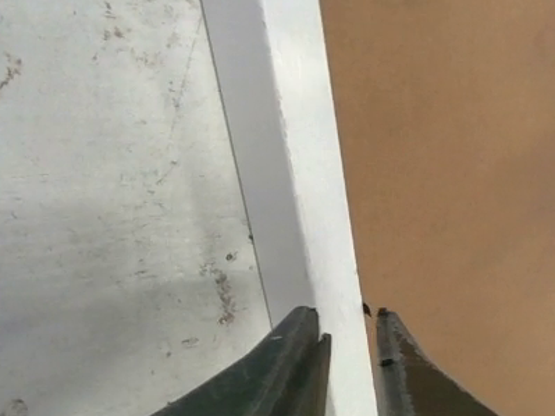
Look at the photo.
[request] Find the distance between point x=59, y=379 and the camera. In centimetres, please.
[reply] 15.6 cm
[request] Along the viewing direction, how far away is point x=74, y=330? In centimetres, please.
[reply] 15.7 cm
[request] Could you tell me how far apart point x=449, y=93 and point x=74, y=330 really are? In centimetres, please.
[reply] 13.7 cm
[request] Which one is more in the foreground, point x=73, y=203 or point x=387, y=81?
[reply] Point x=73, y=203
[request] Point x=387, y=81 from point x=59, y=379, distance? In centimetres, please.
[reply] 12.2 cm
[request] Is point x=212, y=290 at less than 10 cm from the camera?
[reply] No
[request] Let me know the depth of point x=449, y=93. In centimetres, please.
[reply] 20.3 cm
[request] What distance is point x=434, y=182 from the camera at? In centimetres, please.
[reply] 20.6 cm
